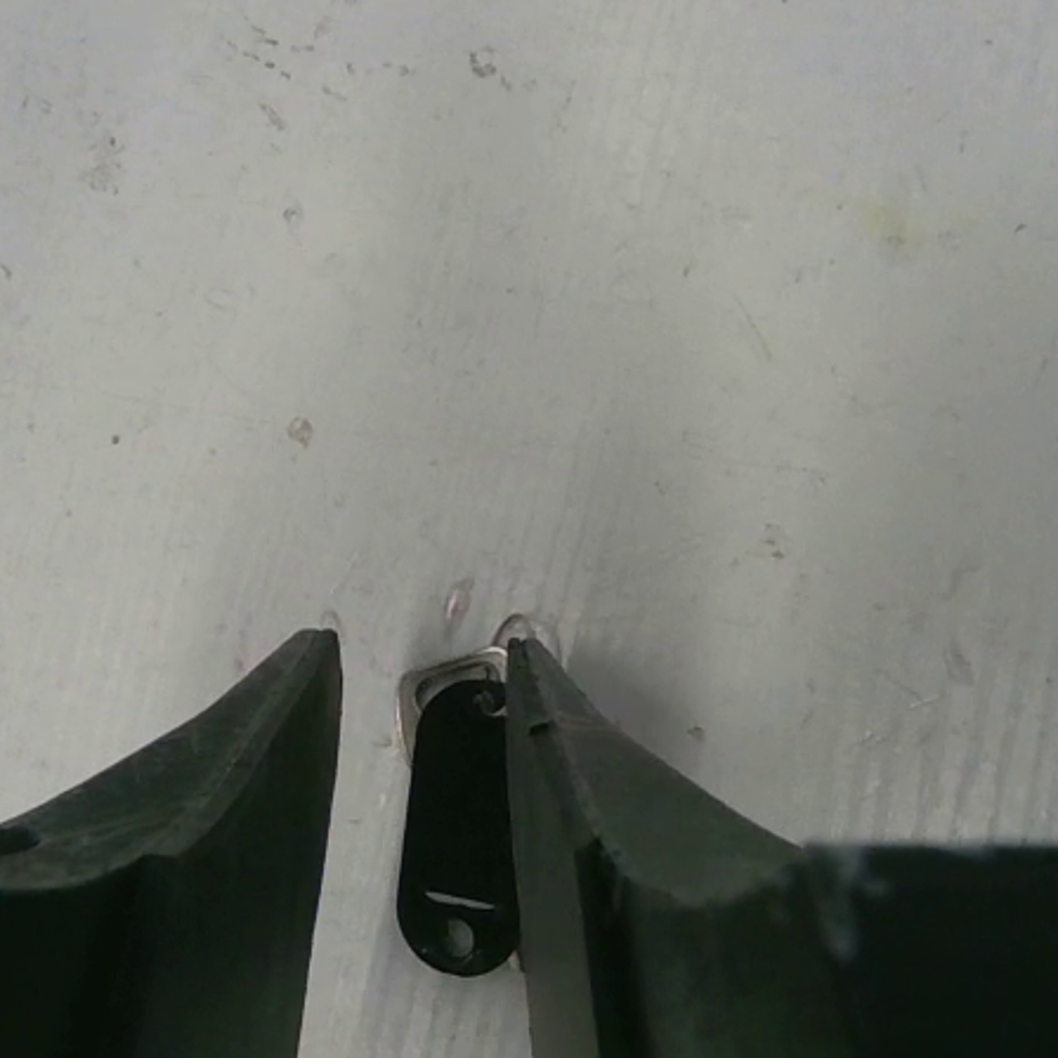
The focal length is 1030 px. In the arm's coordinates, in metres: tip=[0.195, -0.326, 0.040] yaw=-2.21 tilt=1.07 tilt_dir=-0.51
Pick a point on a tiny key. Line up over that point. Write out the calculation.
Tiny key: pixel (456, 823)
Where the gripper would land: (465, 664)
Error right in the image ≈ -0.001 m
Error up in the image ≈ -0.026 m
Image right, in the arm's axes = (cos(yaw), sin(yaw)) = (cos(-2.21), sin(-2.21)) = (-0.597, -0.803)
Image up, in the arm's axes = (-sin(yaw), cos(yaw)) = (0.803, -0.597)
Move = error right * image right + error up * image up = -0.001 * (-0.597, -0.803) + (-0.026) * (0.803, -0.597) = (-0.020, 0.016) m
New position = tip + move = (0.195, -0.326) + (-0.020, 0.016) = (0.175, -0.310) m
Length of the move = sqrt((-0.020)^2 + 0.016^2) = 0.026 m
Lined up to begin with (within 0.02 m)? 0.026 >= 0.02, so no
